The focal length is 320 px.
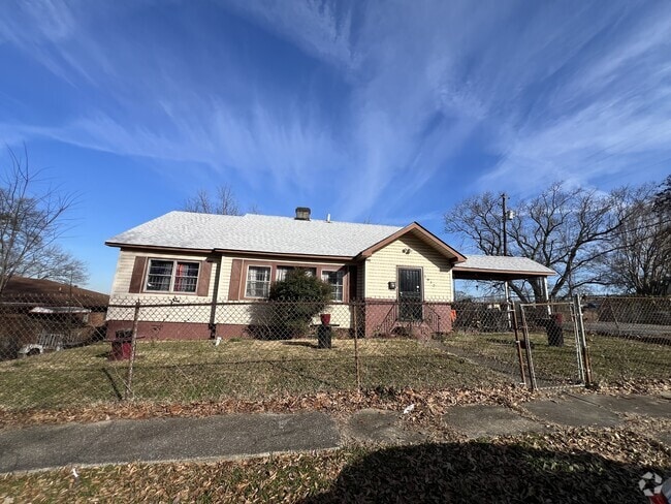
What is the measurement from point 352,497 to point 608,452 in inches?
122

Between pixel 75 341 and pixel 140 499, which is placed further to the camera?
pixel 75 341

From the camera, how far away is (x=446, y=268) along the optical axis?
13.7 meters

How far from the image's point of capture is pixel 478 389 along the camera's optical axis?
231 inches

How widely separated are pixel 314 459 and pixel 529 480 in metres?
2.16

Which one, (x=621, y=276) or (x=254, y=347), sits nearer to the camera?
(x=254, y=347)

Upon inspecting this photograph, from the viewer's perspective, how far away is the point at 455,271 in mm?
15406

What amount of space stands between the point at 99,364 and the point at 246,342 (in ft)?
14.4

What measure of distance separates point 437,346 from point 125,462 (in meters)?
9.11

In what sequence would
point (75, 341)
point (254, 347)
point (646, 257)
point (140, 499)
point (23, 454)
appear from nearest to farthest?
point (140, 499) < point (23, 454) < point (254, 347) < point (75, 341) < point (646, 257)

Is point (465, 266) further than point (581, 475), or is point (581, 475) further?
point (465, 266)

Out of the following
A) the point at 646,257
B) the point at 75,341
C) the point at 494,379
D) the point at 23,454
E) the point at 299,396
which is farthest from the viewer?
the point at 646,257

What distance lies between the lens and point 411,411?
4.87 m

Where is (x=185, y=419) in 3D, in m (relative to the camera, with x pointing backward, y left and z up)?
(-4.59, 2.13, -2.38)

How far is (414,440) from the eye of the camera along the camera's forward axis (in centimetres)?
395

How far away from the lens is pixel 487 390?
19.1 ft

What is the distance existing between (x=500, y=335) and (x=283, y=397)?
1137 cm

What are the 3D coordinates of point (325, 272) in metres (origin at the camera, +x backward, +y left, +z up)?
(-13.75, 0.42, -0.86)

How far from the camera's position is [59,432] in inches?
165

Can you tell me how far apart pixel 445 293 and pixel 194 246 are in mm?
10413

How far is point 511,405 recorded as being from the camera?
16.9 feet

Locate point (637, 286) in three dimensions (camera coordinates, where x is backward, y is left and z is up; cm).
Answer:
(-2842, -2657, -304)

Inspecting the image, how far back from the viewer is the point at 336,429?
4246mm
